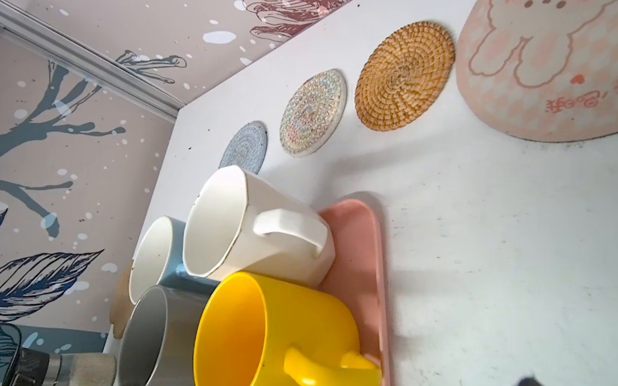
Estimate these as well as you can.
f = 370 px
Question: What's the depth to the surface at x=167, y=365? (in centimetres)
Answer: It's roughly 27.3 cm from the lens.

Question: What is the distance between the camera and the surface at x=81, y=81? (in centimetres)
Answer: I'd say 75.7 cm.

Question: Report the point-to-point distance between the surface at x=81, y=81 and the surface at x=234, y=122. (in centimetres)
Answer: 39.0 cm or so.

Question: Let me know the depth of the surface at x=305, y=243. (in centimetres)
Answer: Maybe 28.2 cm.

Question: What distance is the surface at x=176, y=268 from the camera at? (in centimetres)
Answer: Close to 33.8 cm.

